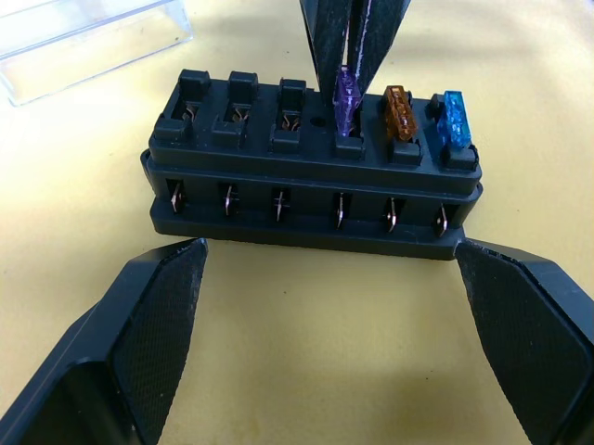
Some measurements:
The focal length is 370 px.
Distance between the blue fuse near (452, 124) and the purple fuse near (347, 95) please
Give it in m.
Around 0.03 m

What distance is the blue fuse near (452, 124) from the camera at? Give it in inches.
Around 4 in

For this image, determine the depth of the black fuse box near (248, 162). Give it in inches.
Around 4 in

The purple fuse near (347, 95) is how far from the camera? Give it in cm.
Around 10 cm

